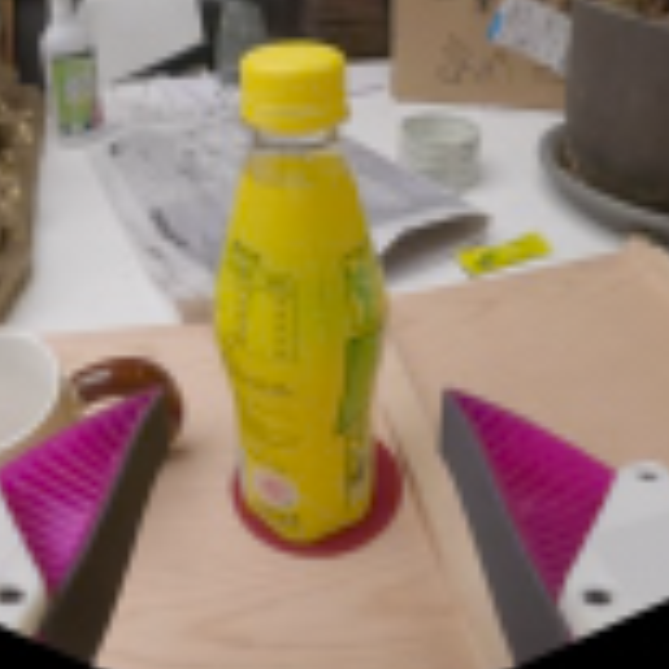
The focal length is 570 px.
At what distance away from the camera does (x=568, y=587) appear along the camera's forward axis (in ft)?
0.269

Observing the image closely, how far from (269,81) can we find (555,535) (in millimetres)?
127

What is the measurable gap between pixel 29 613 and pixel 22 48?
248.3 cm

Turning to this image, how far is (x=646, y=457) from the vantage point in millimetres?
307

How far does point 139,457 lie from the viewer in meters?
0.139

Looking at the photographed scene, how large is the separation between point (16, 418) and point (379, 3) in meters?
1.786

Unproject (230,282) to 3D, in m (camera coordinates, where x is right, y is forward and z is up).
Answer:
(-0.033, 0.178, 0.016)

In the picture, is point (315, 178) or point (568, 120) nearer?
point (315, 178)

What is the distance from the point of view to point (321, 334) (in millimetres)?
181

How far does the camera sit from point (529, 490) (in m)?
0.118

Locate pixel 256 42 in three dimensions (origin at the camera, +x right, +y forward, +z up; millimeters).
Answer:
(-113, 744, 421)

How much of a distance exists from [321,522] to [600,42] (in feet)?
1.464

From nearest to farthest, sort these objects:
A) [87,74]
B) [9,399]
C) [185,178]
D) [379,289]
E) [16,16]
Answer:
1. [379,289]
2. [9,399]
3. [185,178]
4. [87,74]
5. [16,16]

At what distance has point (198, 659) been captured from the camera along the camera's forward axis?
0.744 ft

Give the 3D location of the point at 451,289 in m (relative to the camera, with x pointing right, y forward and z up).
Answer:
(0.091, 0.435, 0.033)

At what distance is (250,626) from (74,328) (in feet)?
0.848

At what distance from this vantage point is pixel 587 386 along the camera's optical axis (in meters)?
0.354

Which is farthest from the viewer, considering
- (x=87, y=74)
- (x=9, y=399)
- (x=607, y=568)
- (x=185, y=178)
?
(x=87, y=74)

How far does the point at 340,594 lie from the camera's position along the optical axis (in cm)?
25.8

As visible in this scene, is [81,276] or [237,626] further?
[81,276]

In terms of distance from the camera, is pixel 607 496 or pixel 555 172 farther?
pixel 555 172

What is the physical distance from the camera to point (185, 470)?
309 mm

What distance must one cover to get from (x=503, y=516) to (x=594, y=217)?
1.579ft
